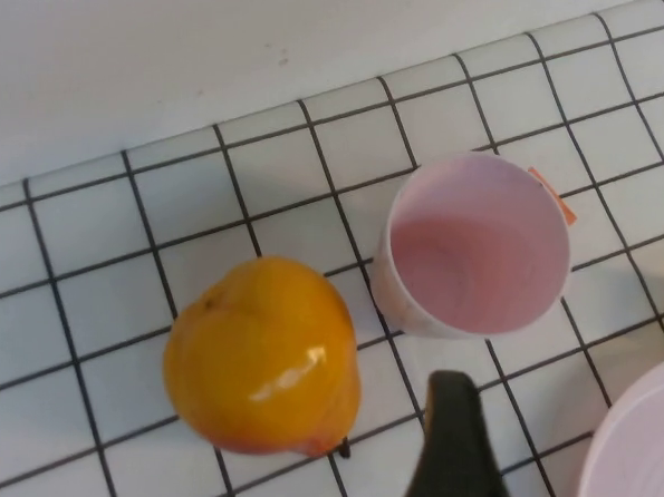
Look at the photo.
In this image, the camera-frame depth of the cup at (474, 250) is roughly 38 centimetres.
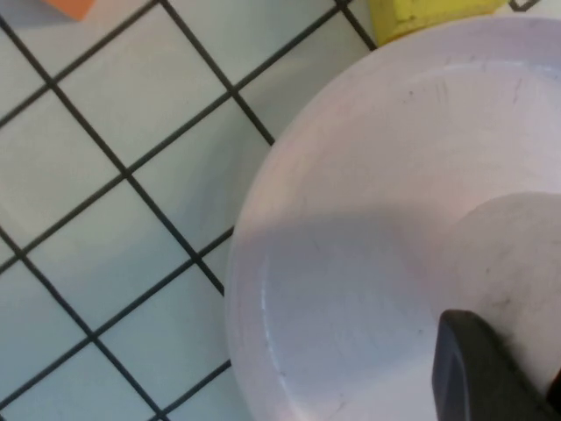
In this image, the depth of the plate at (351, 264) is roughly 21 centimetres.
